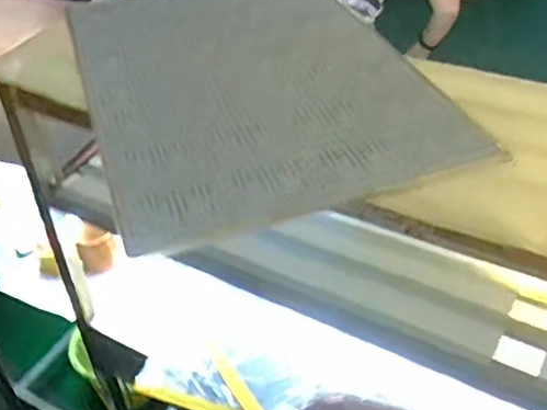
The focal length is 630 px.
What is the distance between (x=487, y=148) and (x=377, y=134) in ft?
0.380

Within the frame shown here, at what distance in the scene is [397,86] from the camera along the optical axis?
0.788 meters

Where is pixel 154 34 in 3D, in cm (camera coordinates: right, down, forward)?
(-18.2, -25.8, 95.4)

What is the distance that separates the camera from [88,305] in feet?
3.824

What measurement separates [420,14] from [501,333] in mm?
1509

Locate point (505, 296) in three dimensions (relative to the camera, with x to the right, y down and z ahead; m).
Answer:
(0.289, 0.115, 0.806)

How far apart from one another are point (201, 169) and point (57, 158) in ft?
1.230

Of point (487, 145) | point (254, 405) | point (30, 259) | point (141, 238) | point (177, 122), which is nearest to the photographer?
point (141, 238)

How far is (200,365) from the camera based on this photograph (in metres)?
1.080

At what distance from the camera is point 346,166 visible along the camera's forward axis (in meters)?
0.683

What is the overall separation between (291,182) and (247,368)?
1.705 ft

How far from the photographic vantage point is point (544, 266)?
58.5 centimetres

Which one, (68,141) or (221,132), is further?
(68,141)

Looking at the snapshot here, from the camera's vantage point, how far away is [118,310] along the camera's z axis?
3.889 feet

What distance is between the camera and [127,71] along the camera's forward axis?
0.859 metres

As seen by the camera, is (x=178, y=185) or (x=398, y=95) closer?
(x=178, y=185)

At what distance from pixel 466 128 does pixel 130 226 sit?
384 mm

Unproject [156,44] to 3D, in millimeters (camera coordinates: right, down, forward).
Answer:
(-174, -237, 927)

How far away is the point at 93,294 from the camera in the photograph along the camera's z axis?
3.843ft

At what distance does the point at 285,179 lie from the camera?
668 millimetres

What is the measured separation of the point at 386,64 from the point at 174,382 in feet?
2.044

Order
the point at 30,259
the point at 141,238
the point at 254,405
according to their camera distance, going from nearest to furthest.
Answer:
the point at 141,238, the point at 254,405, the point at 30,259

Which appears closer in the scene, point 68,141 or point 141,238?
point 141,238
